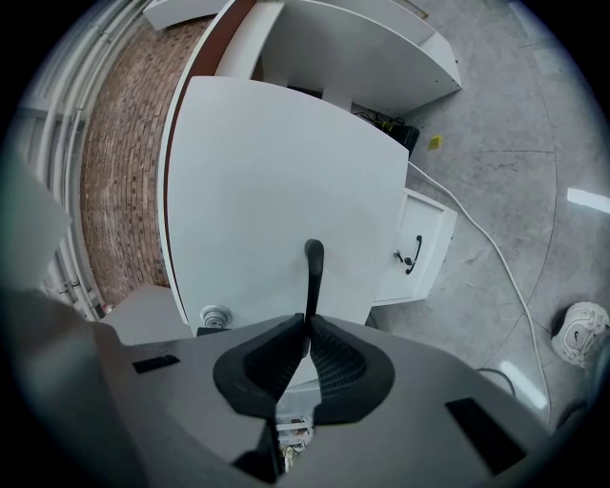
<question>Less than 7.8 inches between the lens and the point at (396,251)? Answer yes or no.</question>
<answer>No</answer>
<question>Guess how far the small white cupboard door at (429,230) is from the lens.</question>
<answer>13.9 inches</answer>
<question>Looking at this photo, is the point at (432,288) farther from the camera than the point at (375,314)? Answer yes or no.</question>
<answer>No</answer>
